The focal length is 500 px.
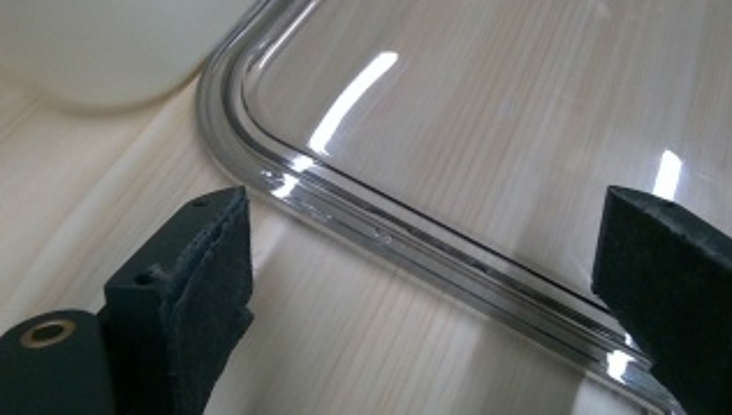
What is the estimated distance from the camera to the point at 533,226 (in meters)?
0.116

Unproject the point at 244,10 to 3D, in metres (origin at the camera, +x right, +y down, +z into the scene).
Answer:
(-0.032, -0.053, 0.133)

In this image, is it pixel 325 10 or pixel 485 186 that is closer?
pixel 485 186

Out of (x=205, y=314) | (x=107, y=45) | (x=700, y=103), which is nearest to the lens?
(x=205, y=314)

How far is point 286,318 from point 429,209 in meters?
0.040

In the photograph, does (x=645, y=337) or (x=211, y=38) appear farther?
(x=211, y=38)

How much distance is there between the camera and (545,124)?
127 millimetres

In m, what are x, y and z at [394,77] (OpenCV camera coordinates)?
(0.008, -0.034, 0.132)

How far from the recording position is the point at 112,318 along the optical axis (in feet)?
0.208

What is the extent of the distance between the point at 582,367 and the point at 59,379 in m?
0.093

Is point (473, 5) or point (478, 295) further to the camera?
point (473, 5)

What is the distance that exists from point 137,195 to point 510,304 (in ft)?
0.287

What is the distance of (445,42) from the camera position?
0.137m

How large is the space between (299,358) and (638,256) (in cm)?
6.6

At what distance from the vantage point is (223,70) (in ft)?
0.431

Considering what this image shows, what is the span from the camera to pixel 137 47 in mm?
110

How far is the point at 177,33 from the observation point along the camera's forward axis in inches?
4.53

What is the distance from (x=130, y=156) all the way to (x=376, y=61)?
0.217 ft

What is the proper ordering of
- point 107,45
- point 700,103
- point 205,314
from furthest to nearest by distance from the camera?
point 700,103 > point 107,45 > point 205,314

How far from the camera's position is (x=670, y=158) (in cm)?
12.3

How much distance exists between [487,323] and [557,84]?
68 millimetres

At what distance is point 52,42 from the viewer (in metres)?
0.107

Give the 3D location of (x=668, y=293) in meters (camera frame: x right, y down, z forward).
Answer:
(0.046, 0.013, 0.075)
